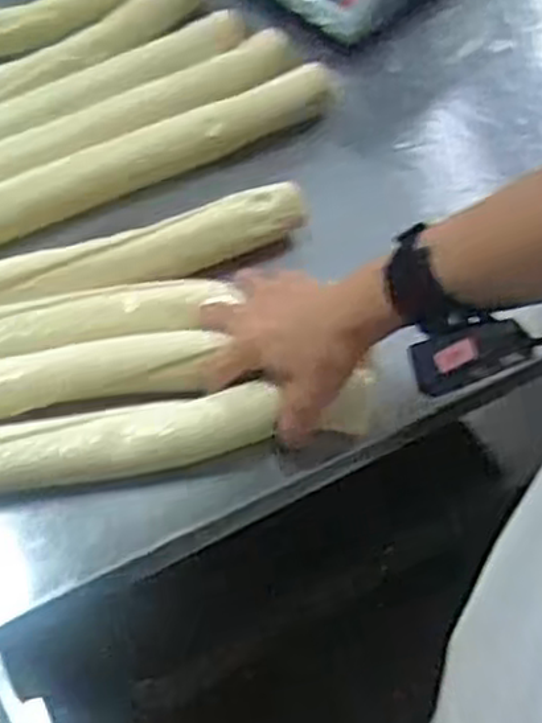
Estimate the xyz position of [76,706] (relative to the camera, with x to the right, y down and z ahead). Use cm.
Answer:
(-13.9, 24.5, 65.0)

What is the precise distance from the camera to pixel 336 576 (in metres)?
0.708

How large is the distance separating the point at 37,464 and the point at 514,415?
439 millimetres

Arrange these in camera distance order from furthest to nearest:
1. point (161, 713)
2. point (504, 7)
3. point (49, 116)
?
point (504, 7) → point (49, 116) → point (161, 713)

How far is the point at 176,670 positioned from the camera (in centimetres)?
68.0

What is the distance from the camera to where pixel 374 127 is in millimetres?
915

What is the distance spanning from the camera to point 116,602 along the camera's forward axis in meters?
0.681

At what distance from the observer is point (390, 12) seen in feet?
3.150

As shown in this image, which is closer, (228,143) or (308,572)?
(308,572)

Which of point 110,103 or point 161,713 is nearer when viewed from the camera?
point 161,713

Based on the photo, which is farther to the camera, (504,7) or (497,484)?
(504,7)

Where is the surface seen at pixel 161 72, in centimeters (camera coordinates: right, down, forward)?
(-10.7, -28.1, 89.3)

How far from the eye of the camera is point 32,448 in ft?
2.840

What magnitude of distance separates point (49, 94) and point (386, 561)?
1.743 ft

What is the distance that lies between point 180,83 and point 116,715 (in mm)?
574

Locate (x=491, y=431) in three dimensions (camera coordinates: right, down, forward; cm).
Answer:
(15.7, 5.0, 68.1)

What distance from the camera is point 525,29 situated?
0.998 metres

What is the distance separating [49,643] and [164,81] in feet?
1.745

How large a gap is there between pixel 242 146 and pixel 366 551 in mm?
407

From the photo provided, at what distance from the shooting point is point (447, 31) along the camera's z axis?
3.259 ft

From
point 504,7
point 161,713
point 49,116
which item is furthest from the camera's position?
point 504,7

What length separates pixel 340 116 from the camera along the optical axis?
908mm

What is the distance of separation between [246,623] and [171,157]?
429 millimetres
